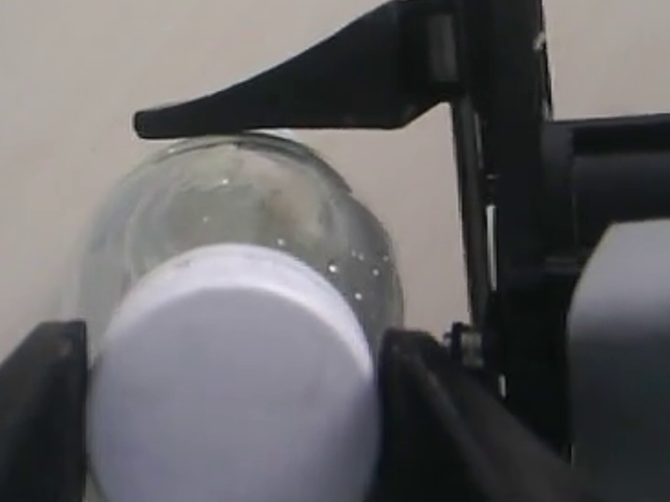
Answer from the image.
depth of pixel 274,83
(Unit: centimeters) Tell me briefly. The camera is separated from pixel 274,83 by 18.4 centimeters.
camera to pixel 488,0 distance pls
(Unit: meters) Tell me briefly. The estimated depth of pixel 488,0 from the camera is 0.172 meters.
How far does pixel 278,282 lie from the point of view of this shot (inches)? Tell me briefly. From the viewpoint of this photo, pixel 278,282 is 4.2 inches away.
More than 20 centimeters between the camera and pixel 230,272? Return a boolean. False
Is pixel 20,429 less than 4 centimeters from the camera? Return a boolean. False
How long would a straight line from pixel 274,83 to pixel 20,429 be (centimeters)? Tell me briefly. The actual distance between pixel 274,83 and pixel 20,429 is close to 11.4 centimeters.
